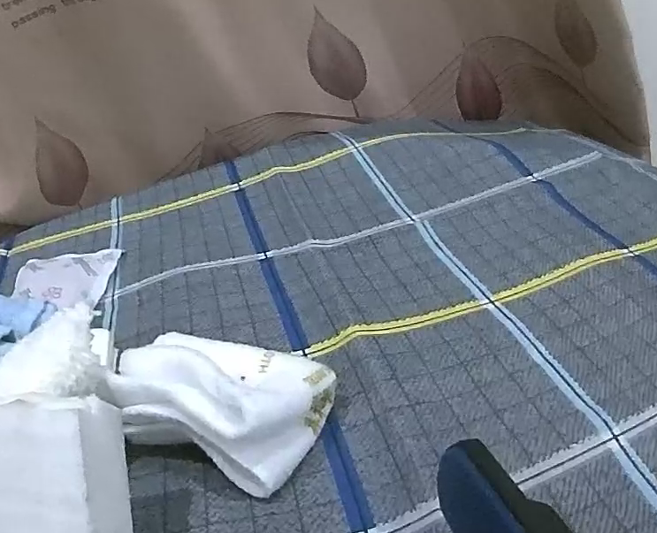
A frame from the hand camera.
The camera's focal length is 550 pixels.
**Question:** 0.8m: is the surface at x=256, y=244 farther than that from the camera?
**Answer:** no

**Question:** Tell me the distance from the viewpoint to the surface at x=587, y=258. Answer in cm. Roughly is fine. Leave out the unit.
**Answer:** 30

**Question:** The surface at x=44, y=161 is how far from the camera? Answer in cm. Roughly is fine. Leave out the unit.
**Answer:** 42

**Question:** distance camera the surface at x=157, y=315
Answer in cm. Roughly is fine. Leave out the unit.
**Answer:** 31

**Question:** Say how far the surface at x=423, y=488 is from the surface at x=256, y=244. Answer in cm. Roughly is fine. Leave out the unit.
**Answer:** 23

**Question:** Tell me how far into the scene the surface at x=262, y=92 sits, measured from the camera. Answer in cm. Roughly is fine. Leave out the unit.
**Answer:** 47

